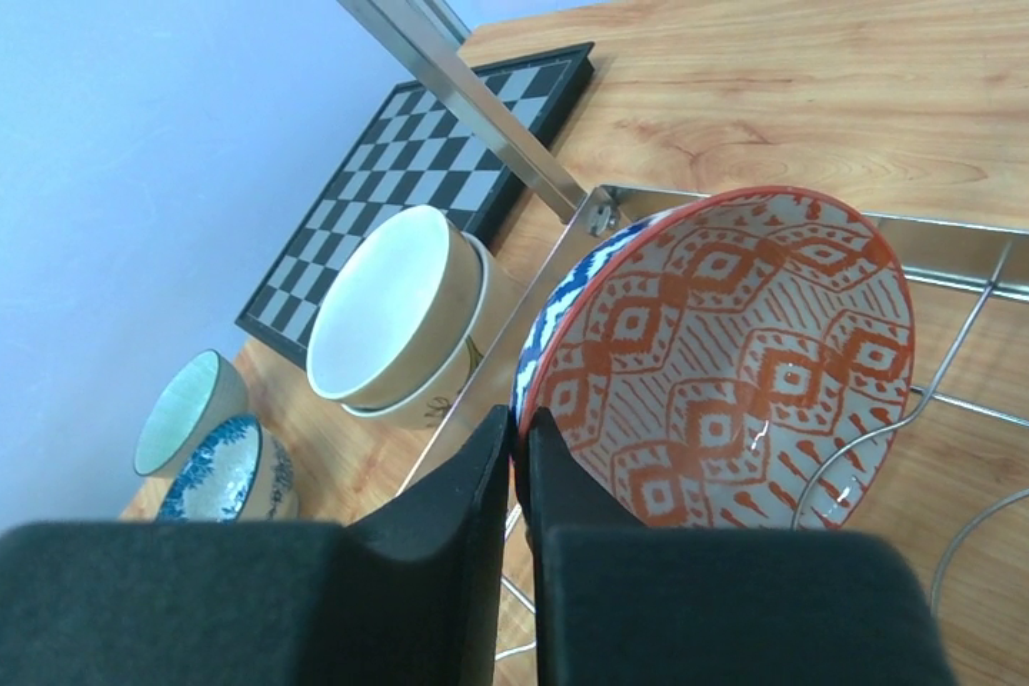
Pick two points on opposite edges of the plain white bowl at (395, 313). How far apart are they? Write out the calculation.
Physical span: about 10.4 cm
Edges: (330, 398), (456, 230)
Apparent span = sqrt((456 - 330)^2 + (398 - 230)^2) = 210 px
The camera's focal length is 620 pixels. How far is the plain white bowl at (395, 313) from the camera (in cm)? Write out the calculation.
Depth = focal length * physical span / apparent span = 620 * 10.4 / 210 = 30.7 cm
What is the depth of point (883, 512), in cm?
20.8
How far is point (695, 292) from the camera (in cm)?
17.5
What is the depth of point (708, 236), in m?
0.16
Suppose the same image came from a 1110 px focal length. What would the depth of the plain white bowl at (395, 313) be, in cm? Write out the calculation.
Depth = focal length * physical span / apparent span = 1110 * 10.4 / 210 = 55.0 cm
